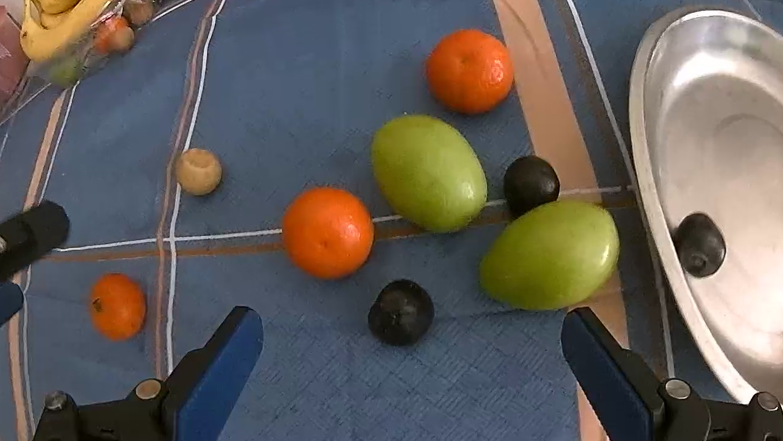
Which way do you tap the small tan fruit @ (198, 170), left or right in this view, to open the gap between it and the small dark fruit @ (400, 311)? Left.
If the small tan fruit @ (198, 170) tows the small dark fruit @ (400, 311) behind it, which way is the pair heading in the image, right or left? Left.
